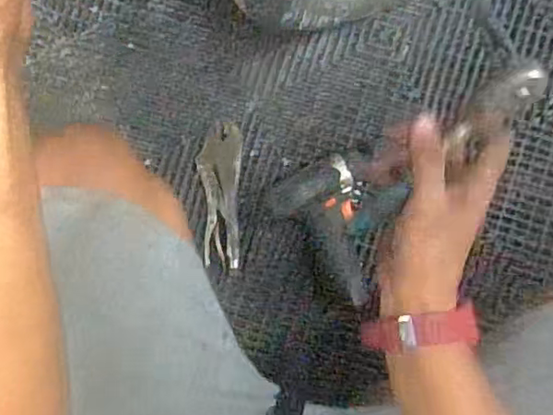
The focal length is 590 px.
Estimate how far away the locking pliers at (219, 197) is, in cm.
81.8
